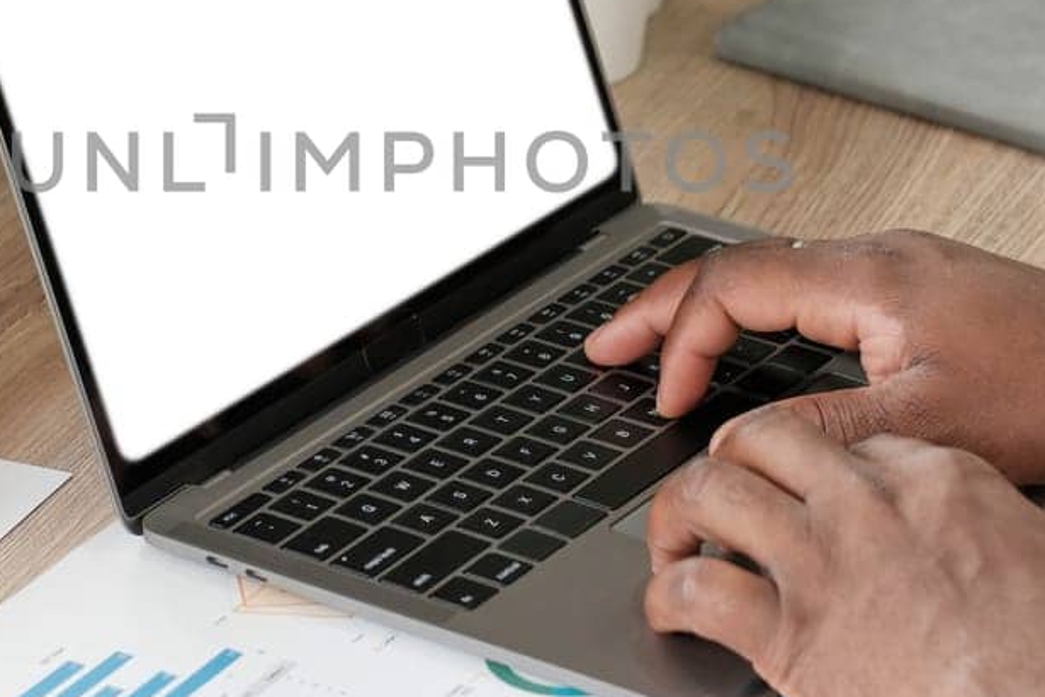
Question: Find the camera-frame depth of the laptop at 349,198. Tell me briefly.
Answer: Around 4.7 feet.

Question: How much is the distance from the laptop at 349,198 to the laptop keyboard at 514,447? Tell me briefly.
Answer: Best guess: 0.3 feet.

